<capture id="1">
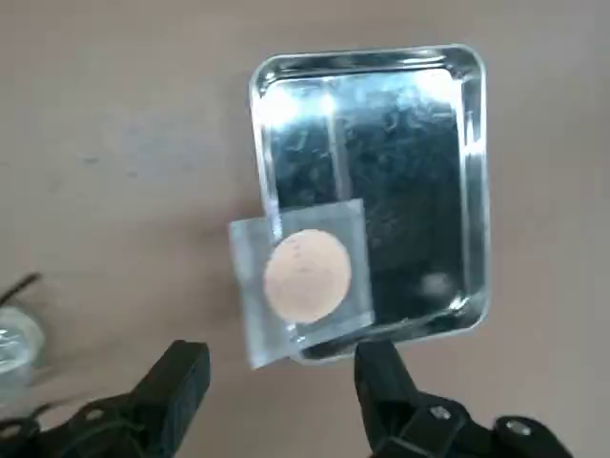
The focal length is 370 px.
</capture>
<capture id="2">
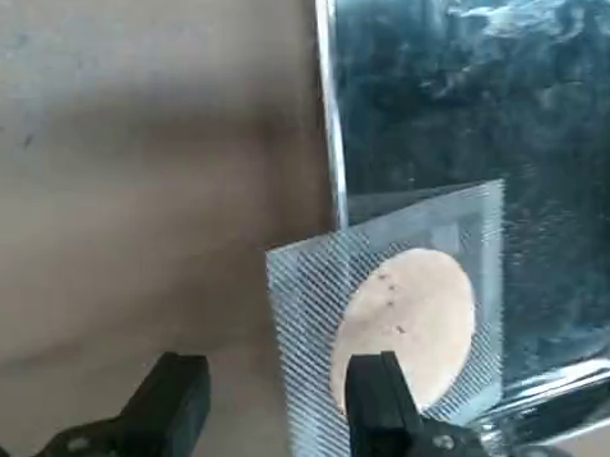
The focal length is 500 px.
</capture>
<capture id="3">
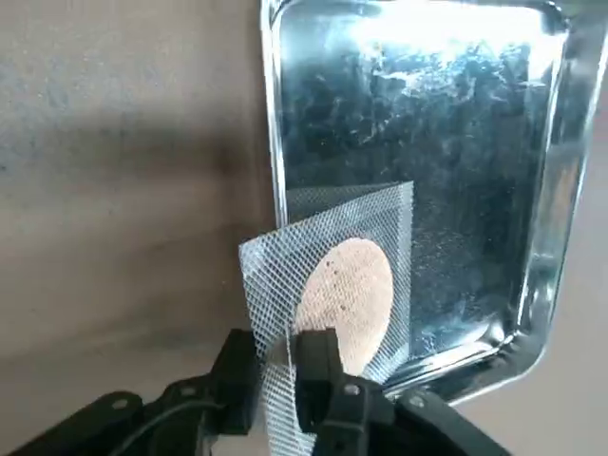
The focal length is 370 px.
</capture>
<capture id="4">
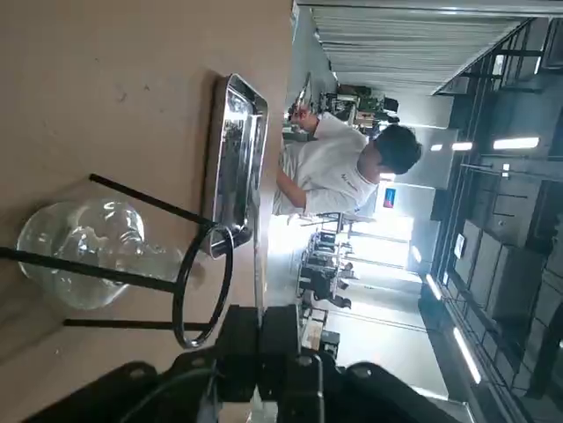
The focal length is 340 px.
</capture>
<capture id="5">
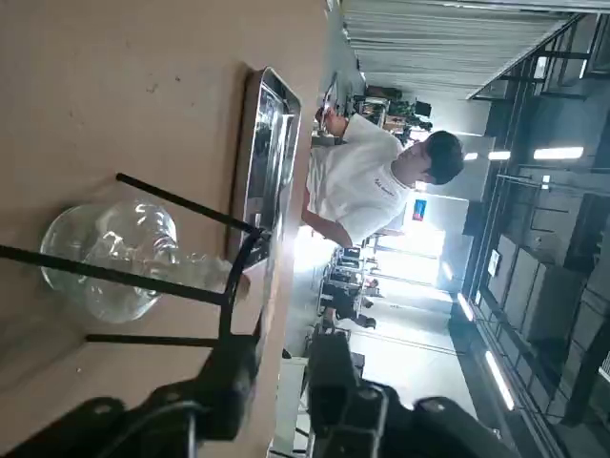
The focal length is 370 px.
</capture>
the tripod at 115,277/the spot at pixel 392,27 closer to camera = tripod at 115,277
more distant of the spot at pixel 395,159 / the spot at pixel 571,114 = spot at pixel 571,114
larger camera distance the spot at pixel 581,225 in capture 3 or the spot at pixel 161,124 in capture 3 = spot at pixel 581,225 in capture 3
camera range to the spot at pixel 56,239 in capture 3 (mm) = 156
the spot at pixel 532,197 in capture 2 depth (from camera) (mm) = 234
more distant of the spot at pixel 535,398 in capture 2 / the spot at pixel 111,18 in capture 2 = spot at pixel 535,398 in capture 2
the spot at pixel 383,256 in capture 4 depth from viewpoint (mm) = 5965
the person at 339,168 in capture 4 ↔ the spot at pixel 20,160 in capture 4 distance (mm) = 1447
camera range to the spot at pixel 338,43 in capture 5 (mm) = 4426
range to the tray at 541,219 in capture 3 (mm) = 256
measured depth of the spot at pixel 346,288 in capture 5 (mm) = 6108
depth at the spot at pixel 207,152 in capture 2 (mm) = 189
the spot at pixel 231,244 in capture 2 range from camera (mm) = 202
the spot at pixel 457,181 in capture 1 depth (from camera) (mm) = 351
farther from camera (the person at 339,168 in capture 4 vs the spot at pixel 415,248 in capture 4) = spot at pixel 415,248 in capture 4
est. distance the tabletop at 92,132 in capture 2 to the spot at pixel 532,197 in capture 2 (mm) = 195
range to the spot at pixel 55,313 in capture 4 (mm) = 256
